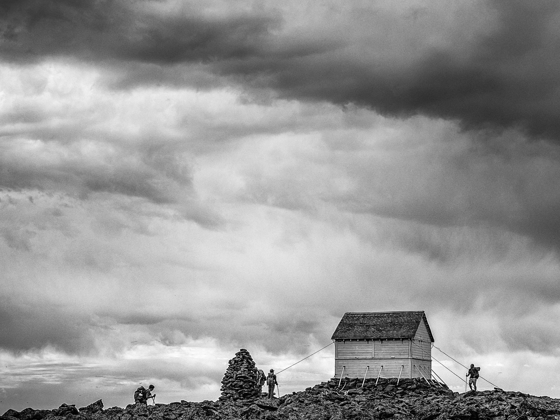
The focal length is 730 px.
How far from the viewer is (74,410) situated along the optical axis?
4137 cm

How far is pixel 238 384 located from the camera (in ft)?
192

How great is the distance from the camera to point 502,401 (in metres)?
39.6

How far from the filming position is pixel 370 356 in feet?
210

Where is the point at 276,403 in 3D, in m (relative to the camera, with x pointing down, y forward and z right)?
(12.34, 46.50, -0.10)

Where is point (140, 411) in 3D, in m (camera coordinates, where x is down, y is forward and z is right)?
(11.29, 42.11, -7.53)

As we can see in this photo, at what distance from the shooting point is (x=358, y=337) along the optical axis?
64.8 metres

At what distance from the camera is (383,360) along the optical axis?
63.5m

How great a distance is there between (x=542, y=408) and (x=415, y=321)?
94.3 ft

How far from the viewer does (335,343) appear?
6560cm

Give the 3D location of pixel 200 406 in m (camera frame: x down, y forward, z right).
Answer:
(11.31, 42.69, -4.39)

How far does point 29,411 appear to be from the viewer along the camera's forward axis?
128ft

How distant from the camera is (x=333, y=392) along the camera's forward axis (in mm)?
53390
